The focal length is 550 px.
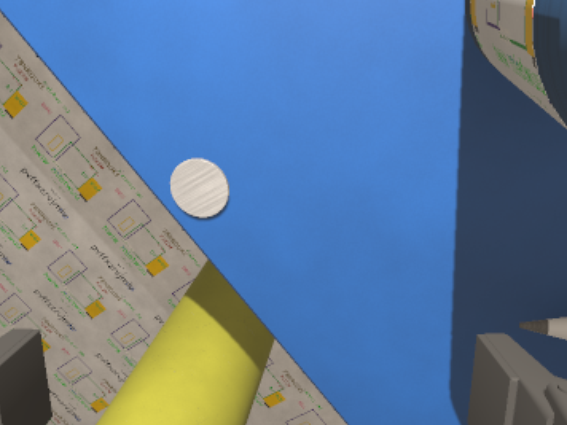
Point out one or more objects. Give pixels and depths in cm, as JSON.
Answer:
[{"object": "coin", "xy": [199, 187], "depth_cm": 21.4}]

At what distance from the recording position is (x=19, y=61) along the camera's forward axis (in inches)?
38.23

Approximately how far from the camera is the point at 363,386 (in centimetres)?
23.7

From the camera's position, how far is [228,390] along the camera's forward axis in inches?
13.86

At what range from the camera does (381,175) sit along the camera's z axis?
202mm

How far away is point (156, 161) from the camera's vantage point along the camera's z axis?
21.6 cm

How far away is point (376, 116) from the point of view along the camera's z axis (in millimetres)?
195

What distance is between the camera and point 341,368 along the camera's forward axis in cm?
23.6

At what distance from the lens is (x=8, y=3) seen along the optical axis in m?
0.204

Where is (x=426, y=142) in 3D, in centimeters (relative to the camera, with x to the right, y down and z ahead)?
(5.0, -2.4, 19.5)

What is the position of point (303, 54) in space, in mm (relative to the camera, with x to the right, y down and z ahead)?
(7, -52, 192)
